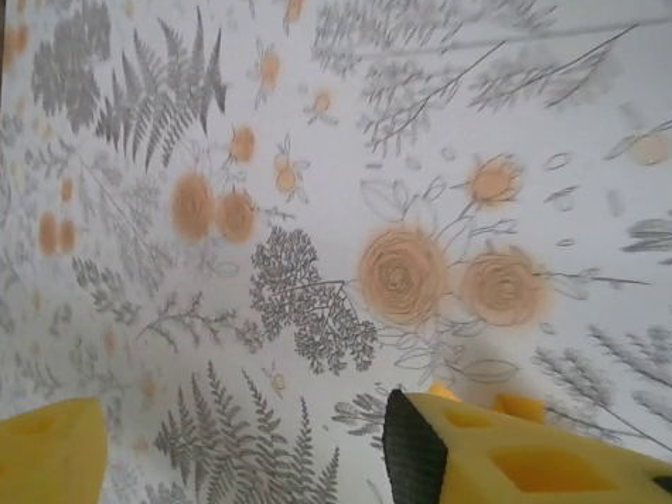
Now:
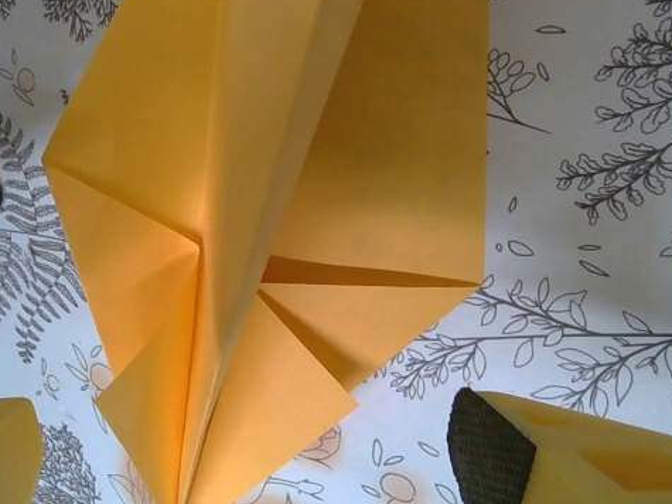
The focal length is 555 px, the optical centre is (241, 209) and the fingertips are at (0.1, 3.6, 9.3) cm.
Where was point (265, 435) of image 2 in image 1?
out of view
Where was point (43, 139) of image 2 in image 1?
[286, 421]
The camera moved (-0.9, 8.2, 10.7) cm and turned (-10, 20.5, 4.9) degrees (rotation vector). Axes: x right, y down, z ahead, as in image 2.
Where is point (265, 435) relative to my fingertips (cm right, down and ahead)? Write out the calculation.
Match in image 1: out of view, so can't triangulate
Depth ~ 13.2 cm
Right of the camera = (x - centre x) * depth / focal length = (265 - 241) * 13.2 / 555 = 0.6 cm
Down from the camera = (y - centre y) * depth / focal length = (435 - 209) * 13.2 / 555 = 5.4 cm
From the fingertips = (right, down, depth) - fingertips = (0.6, 5.4, 13.2) - (0.1, 3.6, 9.3) = (0.5, 1.8, 3.9) cm
Between the fingers? no
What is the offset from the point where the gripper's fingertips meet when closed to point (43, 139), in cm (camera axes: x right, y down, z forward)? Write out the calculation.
Match in image 1: (286, 421)
Lens distortion: small
With the camera's turn undone = (286, 421) rotated by (10, -20.5, -4.9) degrees = (100, 324)
Shift in y = 324 - 139 = 185 px
Pixels from centre = 324 - 209 = 115 px
Depth = (focal length * move down - pixels from centre * move ahead) / shift = (555 * 8.2 - 115 * 10.7) / 185 = (4551 - 1230.5) / 185 = 3320.5 / 185 = 17.9 cm
Right of the camera = (x - centre x) * depth / focal length = (43 - 241) * 17.9 / 555 = -6.4 cm
Down from the camera = (y - centre y) * depth / focal length = (139 - 209) * 17.9 / 555 = -2.3 cm
From the fingertips = (right, down, depth) - fingertips = (-6.4, -2.3, 17.9) - (0.1, 3.6, 9.3) = (-6.5, -5.9, 8.6) cm
Between the fingers? no
